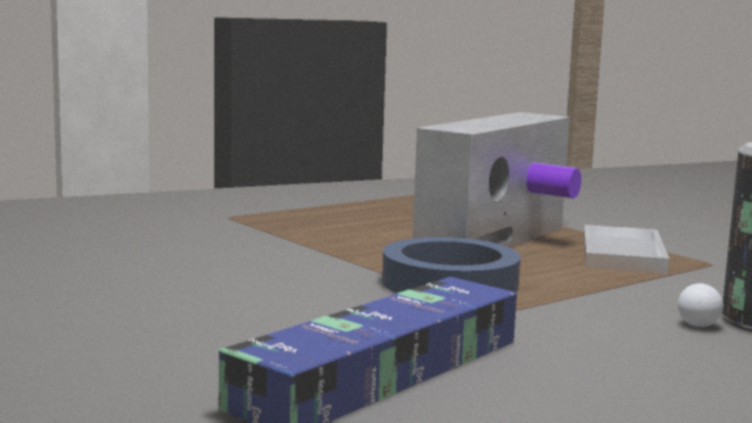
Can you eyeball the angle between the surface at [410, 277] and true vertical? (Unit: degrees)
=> 0
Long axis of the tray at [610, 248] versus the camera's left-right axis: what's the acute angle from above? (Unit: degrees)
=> 80
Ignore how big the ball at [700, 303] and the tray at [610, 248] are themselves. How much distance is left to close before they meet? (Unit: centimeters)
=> 12.2
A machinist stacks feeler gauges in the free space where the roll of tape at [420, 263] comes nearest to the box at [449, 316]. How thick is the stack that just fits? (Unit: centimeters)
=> 5.0
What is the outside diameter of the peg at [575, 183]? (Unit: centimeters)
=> 2.7
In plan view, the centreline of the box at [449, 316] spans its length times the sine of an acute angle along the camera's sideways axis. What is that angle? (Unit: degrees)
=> 39
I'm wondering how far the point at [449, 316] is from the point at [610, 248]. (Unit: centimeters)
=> 34.2
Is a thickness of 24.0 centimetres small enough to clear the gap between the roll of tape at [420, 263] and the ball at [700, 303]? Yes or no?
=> no
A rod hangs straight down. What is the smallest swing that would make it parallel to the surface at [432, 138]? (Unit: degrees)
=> 0
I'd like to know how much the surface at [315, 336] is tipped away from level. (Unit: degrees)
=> 0
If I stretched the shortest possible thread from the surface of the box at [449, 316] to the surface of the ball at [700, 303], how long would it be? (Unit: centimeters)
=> 12.5
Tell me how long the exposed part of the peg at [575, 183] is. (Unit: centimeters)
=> 4.1
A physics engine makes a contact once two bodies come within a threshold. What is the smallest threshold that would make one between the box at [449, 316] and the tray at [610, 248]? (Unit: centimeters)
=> 20.4
